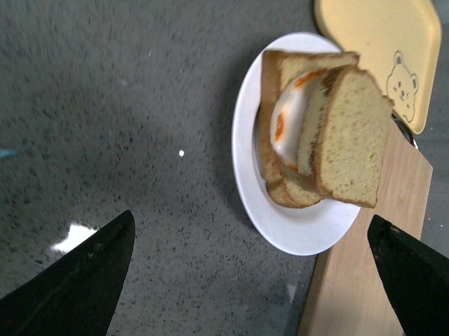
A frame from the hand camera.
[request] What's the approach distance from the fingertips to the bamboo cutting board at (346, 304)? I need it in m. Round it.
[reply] Close to 0.13 m.
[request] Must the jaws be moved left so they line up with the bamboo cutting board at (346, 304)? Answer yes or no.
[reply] No.
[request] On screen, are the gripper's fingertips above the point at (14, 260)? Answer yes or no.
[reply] Yes.
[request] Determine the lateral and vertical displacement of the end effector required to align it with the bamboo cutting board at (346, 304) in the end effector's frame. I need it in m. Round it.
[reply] Go 0.13 m right and 0.23 m down.
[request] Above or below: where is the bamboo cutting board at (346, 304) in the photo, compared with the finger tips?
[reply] In the photo, the bamboo cutting board at (346, 304) is below the finger tips.
